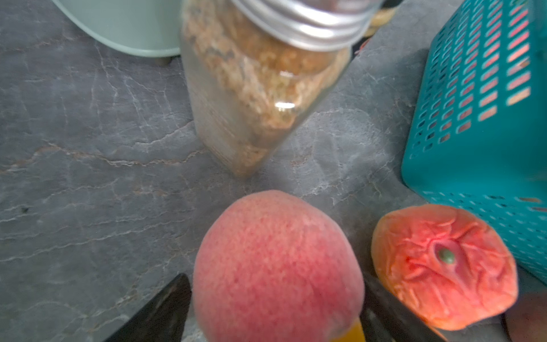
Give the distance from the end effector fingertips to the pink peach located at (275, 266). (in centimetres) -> approx. 3.8 cm
